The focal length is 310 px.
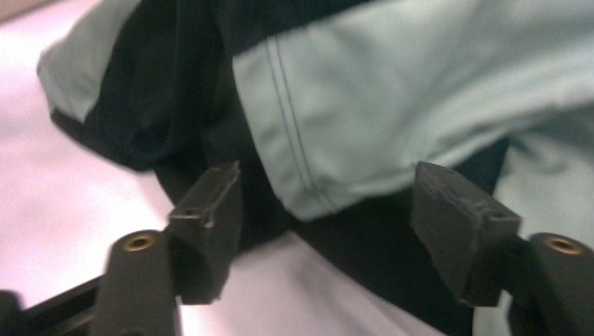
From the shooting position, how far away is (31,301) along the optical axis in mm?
136

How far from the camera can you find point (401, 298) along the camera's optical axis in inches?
5.37

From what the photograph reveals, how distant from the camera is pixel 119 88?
0.561 ft

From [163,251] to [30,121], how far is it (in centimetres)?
19.2

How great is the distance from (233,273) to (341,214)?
0.192 ft

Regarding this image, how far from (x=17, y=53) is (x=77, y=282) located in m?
0.19

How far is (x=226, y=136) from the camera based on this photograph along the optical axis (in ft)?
0.47

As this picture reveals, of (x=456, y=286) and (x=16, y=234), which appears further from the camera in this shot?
(x=16, y=234)

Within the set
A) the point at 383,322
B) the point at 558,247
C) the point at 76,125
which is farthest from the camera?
the point at 76,125

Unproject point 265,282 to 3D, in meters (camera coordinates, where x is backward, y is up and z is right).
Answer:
(-0.143, -0.053, -0.014)

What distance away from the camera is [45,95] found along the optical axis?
200 mm

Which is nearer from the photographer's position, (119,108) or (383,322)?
(383,322)

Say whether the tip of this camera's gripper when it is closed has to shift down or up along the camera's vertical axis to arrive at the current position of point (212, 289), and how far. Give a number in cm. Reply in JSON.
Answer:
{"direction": "down", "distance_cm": 2.1}

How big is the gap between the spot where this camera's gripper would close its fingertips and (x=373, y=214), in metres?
0.04

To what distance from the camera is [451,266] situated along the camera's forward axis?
0.243 feet

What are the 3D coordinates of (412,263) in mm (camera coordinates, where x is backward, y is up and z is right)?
(-129, -40, 50)

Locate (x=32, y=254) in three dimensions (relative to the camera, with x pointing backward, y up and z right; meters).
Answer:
(-0.147, -0.042, -0.128)

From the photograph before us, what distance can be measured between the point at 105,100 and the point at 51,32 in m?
0.12

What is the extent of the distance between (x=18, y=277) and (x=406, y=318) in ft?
0.59

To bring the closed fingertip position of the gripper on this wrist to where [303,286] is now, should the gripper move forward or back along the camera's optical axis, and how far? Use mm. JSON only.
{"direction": "forward", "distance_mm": 30}

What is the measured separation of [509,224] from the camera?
64mm

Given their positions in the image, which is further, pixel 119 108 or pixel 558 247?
pixel 119 108

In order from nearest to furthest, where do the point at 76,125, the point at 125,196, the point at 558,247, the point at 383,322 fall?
the point at 558,247
the point at 383,322
the point at 125,196
the point at 76,125

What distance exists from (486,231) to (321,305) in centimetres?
9.3

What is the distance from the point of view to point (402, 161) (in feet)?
0.40

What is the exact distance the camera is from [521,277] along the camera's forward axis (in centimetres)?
6.1

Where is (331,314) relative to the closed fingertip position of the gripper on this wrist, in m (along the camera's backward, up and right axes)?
(-0.024, -0.057, 0.007)
